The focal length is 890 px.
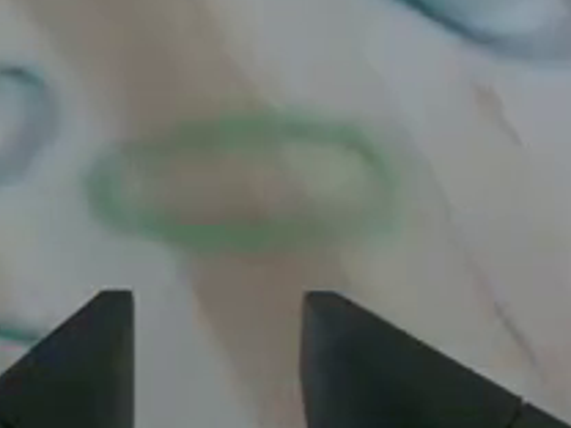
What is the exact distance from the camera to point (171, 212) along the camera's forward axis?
0.228 m

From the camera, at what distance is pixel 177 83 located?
0.747 ft

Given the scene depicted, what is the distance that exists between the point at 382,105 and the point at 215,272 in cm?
5.9

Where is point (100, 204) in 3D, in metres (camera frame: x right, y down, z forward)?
(-0.049, -0.003, 0.229)

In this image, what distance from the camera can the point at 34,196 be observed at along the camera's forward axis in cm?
23.0

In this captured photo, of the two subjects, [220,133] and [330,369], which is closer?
[330,369]

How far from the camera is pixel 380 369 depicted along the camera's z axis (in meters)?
0.086

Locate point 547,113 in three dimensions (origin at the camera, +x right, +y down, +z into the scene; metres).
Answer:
(0.060, -0.024, 0.222)

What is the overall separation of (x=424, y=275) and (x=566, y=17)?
0.070 metres

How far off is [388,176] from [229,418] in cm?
7.2

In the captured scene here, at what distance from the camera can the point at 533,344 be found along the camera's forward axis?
0.730ft

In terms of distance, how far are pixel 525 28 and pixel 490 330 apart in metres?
0.072

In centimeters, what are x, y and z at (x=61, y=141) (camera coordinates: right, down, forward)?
(-5.9, -1.9, 23.0)

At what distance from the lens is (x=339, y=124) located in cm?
22.5

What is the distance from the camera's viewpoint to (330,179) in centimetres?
22.5

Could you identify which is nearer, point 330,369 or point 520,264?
point 330,369

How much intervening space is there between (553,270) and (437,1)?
0.069 metres

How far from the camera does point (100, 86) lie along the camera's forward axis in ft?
0.752

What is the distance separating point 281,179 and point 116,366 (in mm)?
144

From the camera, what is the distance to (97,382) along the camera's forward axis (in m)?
0.078

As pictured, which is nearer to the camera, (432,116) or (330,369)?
(330,369)
